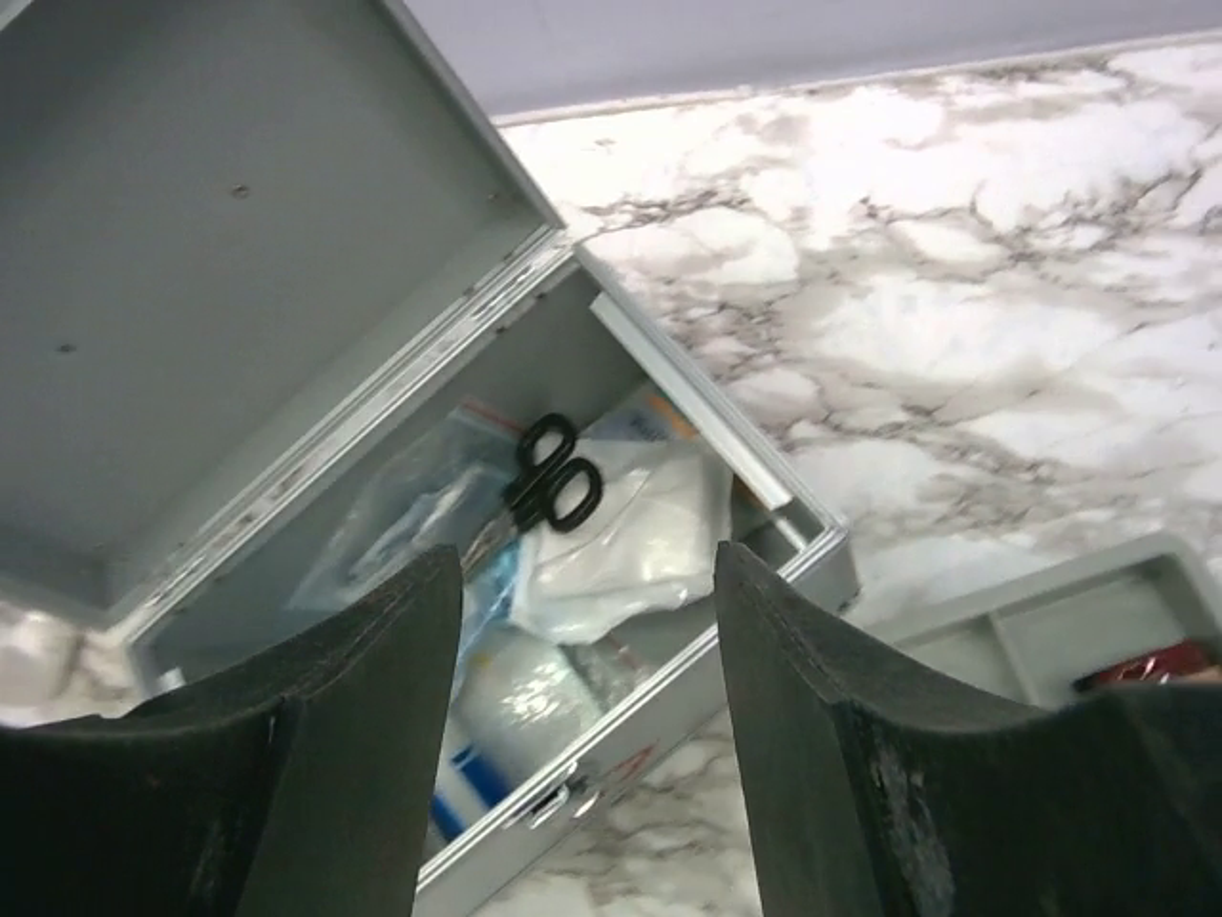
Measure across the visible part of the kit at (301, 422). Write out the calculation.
True size ≈ 25.3 cm
Opposite edges: (70, 618), (551, 211)
Size in the image = √((551 − 70)² + (618 − 211)²) = 630 px
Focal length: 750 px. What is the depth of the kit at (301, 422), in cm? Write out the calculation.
Distance = focal length × true size ÷ size in the image = 750 × 25.3 ÷ 630 = 30.1 cm
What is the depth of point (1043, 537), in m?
0.314
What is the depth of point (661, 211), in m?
0.438
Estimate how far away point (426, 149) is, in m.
0.285
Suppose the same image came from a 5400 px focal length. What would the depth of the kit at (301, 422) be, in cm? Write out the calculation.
Distance = focal length × true size ÷ size in the image = 5400 × 25.3 ÷ 630 = 216.9 cm
